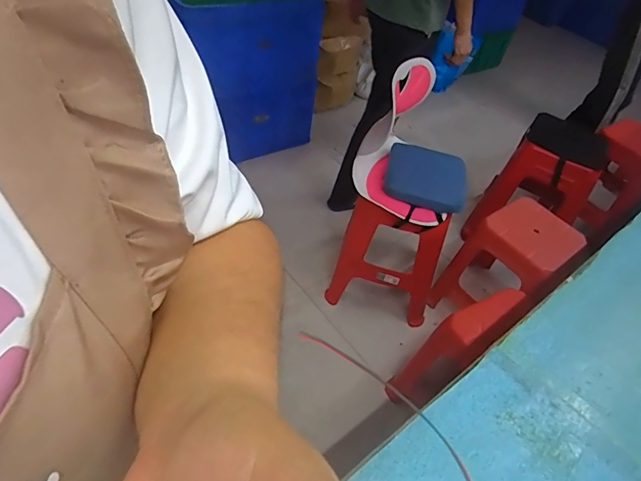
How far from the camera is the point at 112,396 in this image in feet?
0.614

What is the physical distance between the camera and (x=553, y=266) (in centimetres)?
115.6

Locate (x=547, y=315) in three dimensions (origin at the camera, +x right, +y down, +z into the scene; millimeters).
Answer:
(372, 123, 670)

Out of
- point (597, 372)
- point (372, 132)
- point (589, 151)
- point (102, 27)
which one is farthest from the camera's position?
point (589, 151)

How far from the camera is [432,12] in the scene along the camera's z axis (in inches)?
53.14

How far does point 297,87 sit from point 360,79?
21.48 inches

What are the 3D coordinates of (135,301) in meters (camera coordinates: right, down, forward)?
(-0.083, 0.028, 0.202)

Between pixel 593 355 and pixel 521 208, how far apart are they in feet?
2.683

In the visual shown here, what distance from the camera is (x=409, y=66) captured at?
1146 millimetres

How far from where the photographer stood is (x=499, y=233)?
1252 mm

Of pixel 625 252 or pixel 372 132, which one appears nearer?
pixel 625 252

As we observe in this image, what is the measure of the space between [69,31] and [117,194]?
0.058m

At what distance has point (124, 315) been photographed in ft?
0.639

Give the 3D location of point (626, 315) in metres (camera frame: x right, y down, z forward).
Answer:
(0.519, 0.127, 0.682)

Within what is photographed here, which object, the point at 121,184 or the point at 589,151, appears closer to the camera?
the point at 121,184

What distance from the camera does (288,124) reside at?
7.558 ft

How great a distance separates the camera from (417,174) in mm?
1252

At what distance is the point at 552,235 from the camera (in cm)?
125.6

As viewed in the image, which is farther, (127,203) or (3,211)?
(127,203)

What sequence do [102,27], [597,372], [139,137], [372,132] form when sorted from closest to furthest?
[102,27]
[139,137]
[597,372]
[372,132]

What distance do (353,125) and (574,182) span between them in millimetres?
1443

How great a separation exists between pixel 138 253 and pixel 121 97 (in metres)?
0.068

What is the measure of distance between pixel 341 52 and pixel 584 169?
1.498 meters
